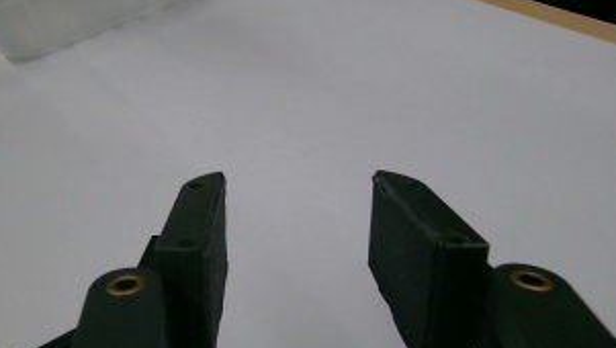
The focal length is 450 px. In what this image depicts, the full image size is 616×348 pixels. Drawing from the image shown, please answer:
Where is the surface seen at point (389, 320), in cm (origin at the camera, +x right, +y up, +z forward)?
(3.6, -6.5, 20.1)

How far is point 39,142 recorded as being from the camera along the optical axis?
0.918 feet

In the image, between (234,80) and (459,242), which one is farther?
(234,80)

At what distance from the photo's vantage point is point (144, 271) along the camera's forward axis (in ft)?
0.231

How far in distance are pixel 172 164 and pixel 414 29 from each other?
0.237 m

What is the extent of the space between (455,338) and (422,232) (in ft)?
0.063

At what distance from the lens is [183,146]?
27.9 centimetres

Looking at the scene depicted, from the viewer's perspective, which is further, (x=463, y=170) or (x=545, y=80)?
(x=545, y=80)

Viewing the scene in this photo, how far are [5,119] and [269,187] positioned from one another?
0.204 meters

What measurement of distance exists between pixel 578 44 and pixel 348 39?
0.571 ft

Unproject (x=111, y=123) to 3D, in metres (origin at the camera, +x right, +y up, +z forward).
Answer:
(-0.136, 0.035, 0.294)

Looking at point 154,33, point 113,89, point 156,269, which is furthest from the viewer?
point 154,33

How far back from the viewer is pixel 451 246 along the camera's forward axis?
75 millimetres

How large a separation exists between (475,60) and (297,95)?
140mm

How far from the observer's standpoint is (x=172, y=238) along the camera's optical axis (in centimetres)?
7.4

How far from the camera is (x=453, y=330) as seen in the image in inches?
3.12

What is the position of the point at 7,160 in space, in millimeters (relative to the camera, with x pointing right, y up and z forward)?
(-194, 9, 267)

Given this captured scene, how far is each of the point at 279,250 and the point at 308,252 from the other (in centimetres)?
1.5

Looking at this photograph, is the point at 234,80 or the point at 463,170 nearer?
the point at 463,170

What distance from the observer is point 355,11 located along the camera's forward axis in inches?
16.10

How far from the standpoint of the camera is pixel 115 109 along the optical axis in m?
0.306

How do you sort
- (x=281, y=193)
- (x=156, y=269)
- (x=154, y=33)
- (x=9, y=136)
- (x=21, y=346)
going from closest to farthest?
(x=156, y=269), (x=21, y=346), (x=281, y=193), (x=9, y=136), (x=154, y=33)

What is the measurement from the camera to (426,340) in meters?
0.080
